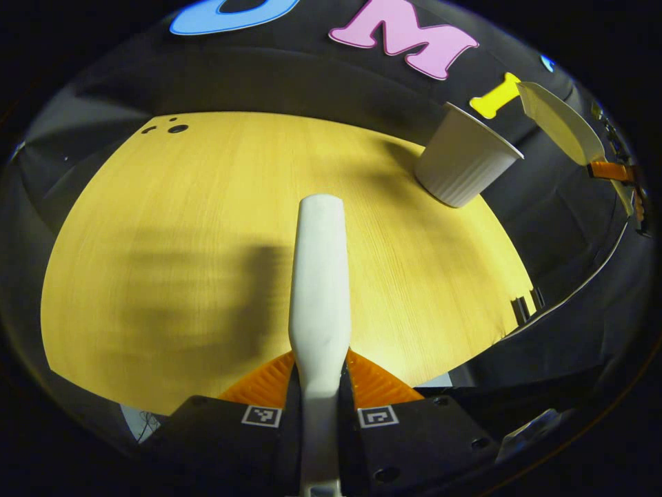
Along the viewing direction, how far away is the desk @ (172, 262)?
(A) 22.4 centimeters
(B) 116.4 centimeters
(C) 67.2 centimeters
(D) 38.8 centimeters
(A) 22.4 centimeters
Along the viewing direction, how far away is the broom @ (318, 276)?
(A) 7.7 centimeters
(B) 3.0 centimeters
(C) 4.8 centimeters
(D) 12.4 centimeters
(D) 12.4 centimeters
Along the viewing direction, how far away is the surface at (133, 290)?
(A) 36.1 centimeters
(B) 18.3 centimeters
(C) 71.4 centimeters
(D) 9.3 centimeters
(B) 18.3 centimeters
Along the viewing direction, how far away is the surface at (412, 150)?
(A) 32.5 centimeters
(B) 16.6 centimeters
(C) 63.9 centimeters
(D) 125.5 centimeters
(C) 63.9 centimeters
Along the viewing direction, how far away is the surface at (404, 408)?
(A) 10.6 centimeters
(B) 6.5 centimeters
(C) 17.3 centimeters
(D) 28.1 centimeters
(B) 6.5 centimeters
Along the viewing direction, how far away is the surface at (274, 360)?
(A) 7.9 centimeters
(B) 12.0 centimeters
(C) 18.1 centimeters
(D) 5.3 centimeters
(B) 12.0 centimeters
